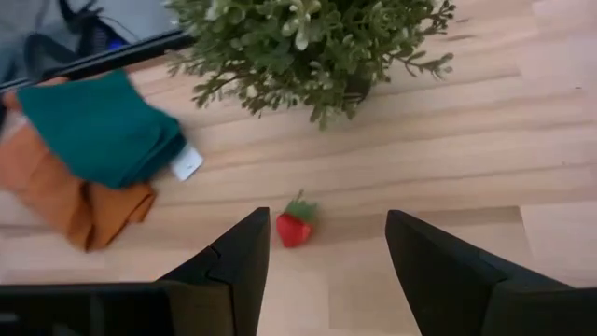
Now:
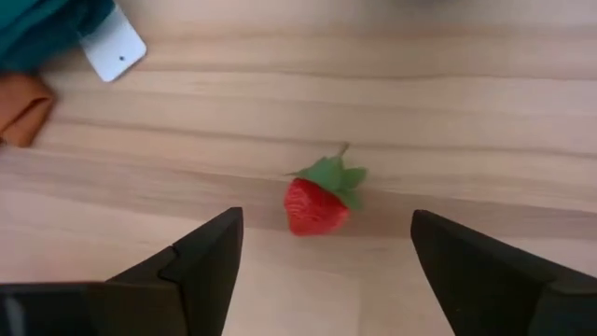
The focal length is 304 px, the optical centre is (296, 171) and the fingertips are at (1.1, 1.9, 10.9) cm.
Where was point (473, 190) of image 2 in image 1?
[383, 207]
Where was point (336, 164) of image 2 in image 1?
[300, 203]
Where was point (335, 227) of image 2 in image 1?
[304, 239]
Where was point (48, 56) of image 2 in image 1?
[154, 171]
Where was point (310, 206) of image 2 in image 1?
[288, 227]
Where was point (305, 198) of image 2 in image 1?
[285, 224]
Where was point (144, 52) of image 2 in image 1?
[201, 162]
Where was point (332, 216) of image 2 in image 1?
[300, 232]
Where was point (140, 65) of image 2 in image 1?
[200, 169]
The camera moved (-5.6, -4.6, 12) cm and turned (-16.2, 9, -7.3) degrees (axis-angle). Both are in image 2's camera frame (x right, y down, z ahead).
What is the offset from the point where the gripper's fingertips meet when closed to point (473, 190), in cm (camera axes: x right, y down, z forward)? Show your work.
Same point in image 1: (383, 207)
Lens distortion: small
Corrected for the turn = (383, 207) rotated by (16.2, -9, 7.3) degrees = (333, 128)
Parallax in x = 333 - 473 = -140 px
Pixels from centre = 333 - 296 = 37 px
Depth = (focal length · move right - pixels from centre · move ahead) / parallax = (304 · (-5.6) - 37 · 12) / (-140) = (-1702.4 - 444) / (-140) = -2146.4 / (-140) = 15.3 cm
Right of the camera = (x - centre x) · depth / focal length = (473 - 296) · 15.3 / 304 = 8.9 cm
Down from the camera = (y - centre y) · depth / focal length = (190 - 171) · 15.3 / 304 = 1.0 cm
Offset = (right, down, depth) - fingertips = (8.9, 1.0, 15.3) - (1.1, 1.9, 10.9) = (7.8, -0.9, 4.4) cm
Would the fingertips close on that exact spot? no
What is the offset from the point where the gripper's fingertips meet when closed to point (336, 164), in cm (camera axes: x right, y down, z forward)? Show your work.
Same point in image 1: (300, 203)
Lens distortion: small
Corrected for the turn = (300, 203) rotated by (16.2, -9, 7.3) degrees = (253, 113)
Parallax in x = 253 - 336 = -83 px
Pixels from centre = 253 - 296 = -43 px
Depth = (focal length · move right - pixels from centre · move ahead) / parallax = (304 · (-5.6) - (-43) · 12) / (-83) = (-1702.4 - (-516)) / (-83) = -1186.4 / (-83) = 14.3 cm
Right of the camera = (x - centre x) · depth / focal length = (336 - 296) · 14.3 / 304 = 1.9 cm
Down from the camera = (y - centre y) · depth / focal length = (164 - 171) · 14.3 / 304 = -0.3 cm
Offset = (right, down, depth) - fingertips = (1.9, -0.3, 14.3) - (1.1, 1.9, 10.9) = (0.8, -2.2, 3.4) cm
Would the fingertips close on that exact spot? no
